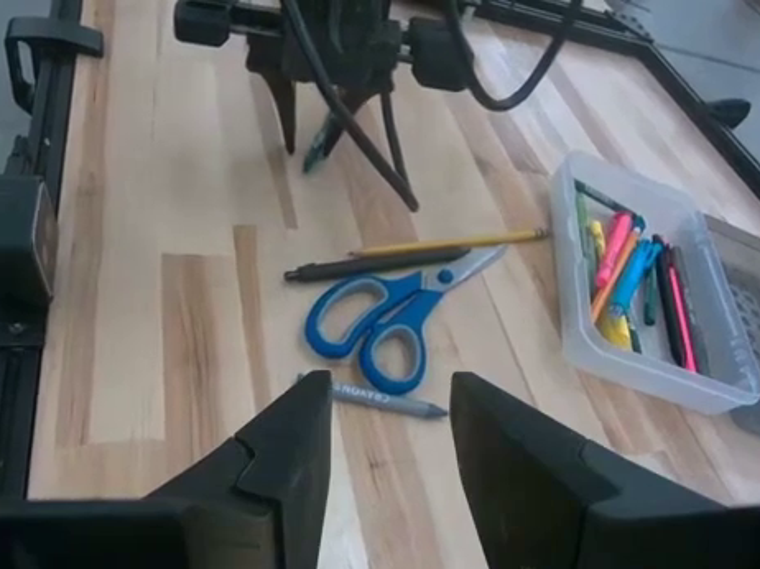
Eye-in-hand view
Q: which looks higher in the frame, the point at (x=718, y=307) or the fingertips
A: the point at (x=718, y=307)
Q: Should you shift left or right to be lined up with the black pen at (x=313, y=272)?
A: left
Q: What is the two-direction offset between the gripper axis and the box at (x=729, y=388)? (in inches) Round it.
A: right 9 in / down 5 in
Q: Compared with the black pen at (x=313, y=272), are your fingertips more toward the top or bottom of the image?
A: bottom
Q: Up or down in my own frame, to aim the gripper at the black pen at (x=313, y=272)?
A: down
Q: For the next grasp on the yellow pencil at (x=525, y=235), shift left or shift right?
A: right
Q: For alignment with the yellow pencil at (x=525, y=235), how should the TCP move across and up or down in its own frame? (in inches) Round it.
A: right 5 in / down 2 in
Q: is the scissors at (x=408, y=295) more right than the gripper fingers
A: yes
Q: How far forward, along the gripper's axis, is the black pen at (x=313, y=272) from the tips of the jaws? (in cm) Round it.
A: 22 cm
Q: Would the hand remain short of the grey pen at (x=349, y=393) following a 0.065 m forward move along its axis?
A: yes
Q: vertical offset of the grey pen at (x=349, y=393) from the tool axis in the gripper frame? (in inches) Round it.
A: down 4 in
